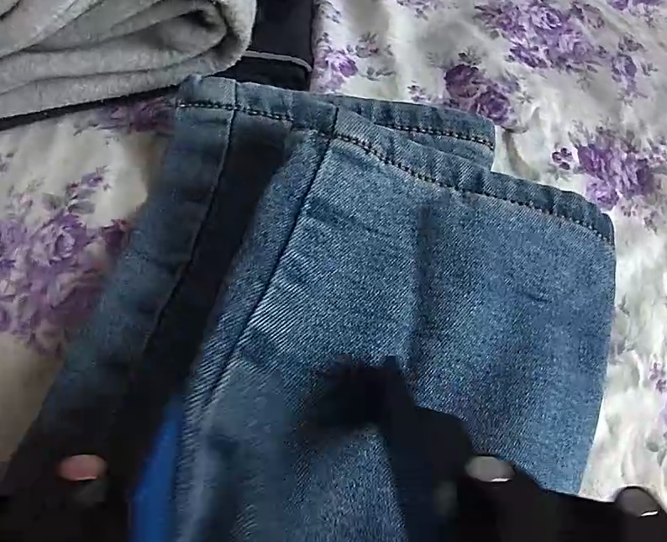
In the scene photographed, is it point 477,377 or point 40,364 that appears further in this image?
point 40,364

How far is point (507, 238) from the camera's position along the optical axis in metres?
0.145

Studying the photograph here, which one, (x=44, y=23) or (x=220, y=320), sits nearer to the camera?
(x=220, y=320)

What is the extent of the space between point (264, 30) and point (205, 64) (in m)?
0.038

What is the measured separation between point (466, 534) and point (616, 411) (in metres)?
0.110

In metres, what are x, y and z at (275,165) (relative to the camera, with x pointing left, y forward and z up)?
(0.018, 0.157, 0.032)

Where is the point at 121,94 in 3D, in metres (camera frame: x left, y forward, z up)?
(0.089, 0.196, 0.074)

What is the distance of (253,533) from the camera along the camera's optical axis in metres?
0.097

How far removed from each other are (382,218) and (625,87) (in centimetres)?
17.4

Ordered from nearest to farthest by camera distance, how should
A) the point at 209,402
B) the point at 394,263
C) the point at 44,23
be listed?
the point at 209,402 → the point at 394,263 → the point at 44,23

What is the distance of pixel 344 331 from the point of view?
0.121 metres

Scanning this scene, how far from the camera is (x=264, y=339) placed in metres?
0.116

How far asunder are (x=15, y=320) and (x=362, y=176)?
12.7 cm

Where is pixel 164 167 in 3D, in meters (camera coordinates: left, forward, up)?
(0.059, 0.173, 0.036)

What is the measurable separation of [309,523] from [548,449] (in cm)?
6.0

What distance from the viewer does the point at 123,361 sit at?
124 millimetres

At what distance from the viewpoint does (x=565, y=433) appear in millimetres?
118

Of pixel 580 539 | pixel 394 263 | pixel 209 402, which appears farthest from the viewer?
pixel 394 263

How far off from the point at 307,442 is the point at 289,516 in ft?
0.056

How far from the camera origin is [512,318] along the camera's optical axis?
13.2 centimetres

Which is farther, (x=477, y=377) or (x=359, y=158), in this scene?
(x=359, y=158)

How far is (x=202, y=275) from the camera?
0.137m

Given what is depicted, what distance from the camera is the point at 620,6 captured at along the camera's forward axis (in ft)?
0.809
